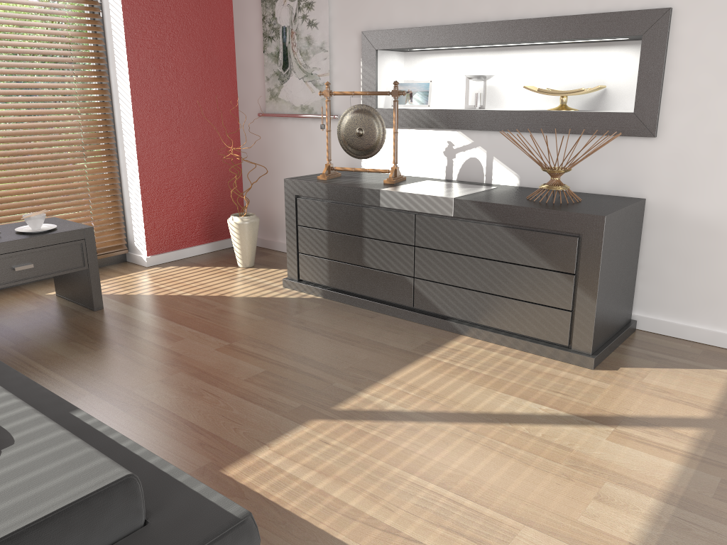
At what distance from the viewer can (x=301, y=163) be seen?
4.03m

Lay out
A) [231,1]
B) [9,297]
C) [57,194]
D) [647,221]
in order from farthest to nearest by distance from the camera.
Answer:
1. [231,1]
2. [57,194]
3. [9,297]
4. [647,221]

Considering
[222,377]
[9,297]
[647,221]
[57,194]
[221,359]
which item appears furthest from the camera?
[57,194]

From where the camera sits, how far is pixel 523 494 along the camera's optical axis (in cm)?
170

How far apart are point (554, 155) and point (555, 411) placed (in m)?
1.34

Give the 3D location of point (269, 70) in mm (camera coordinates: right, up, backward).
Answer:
(-597, 1283, -3999)

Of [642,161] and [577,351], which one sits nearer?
[577,351]

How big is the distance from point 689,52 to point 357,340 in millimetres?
1800

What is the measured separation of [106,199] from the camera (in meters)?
3.85

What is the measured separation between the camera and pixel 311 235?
331cm

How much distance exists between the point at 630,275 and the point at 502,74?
1280mm

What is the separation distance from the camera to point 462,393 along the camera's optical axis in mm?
2275

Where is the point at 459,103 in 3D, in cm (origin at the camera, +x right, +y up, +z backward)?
(53, 94, -350)

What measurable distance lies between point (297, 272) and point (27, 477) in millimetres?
2249

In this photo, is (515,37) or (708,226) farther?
(515,37)

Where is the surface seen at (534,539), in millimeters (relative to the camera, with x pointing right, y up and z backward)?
(416, -651, -1533)

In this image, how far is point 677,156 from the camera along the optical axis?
2.64m

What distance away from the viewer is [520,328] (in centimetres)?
265

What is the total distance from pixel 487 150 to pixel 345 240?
0.85 meters

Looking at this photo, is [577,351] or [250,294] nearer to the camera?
[577,351]

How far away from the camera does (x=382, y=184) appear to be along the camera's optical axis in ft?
10.3

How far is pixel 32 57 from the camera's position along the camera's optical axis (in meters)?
3.39

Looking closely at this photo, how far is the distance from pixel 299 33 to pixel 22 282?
2095 millimetres
